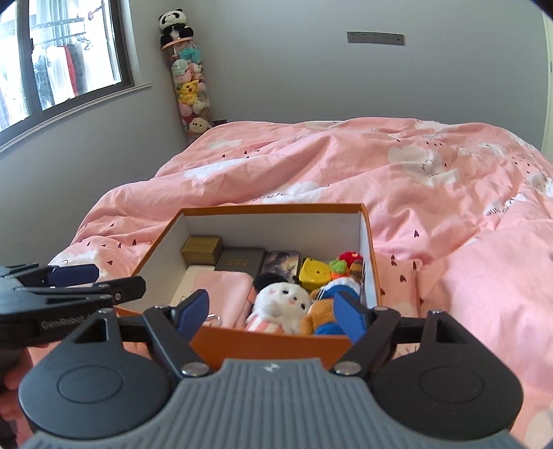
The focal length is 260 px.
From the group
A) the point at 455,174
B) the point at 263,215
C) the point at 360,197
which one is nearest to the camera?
the point at 263,215

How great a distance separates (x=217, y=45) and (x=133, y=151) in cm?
108.9

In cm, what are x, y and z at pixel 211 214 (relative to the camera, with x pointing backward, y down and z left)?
(-41.1, -3.0, 9.9)

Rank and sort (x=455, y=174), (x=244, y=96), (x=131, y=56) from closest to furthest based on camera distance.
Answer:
(x=455, y=174) < (x=131, y=56) < (x=244, y=96)

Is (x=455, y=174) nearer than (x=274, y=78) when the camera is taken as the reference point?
Yes

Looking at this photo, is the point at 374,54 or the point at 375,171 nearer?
the point at 375,171

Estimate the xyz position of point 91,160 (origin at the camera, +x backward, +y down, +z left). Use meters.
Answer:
(-1.234, -0.441, 1.098)

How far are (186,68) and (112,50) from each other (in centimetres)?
63.5

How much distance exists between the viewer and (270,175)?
56.9 centimetres

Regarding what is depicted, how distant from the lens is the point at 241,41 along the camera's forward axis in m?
1.606

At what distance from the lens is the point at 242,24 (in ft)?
4.957

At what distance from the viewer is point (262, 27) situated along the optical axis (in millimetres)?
1504

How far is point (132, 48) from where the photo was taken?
4.330 feet

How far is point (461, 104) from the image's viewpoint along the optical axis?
55.21 inches

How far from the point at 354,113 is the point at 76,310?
2032mm

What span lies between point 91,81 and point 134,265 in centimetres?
209.2

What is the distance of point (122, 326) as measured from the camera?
0.248 ft

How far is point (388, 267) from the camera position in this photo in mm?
369

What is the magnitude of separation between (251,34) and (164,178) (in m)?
1.681

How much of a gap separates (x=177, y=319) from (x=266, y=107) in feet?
6.893

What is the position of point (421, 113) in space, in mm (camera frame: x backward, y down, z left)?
(-1576, -911, -1124)

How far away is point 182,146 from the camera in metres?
2.064
